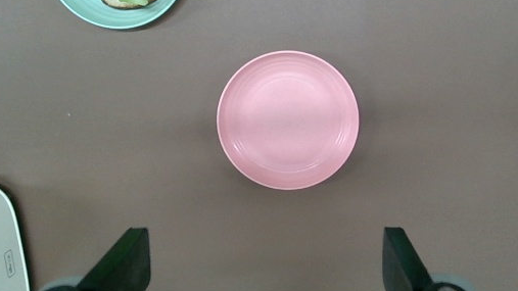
What distance is the pink plate @ (287, 115) from the camera at? Roughly is fine.
Answer: 23 inches
Tell me if the tool tip is pointed at the pink plate @ (287, 115) with no more than 1.3 inches of miss.
Answer: Yes
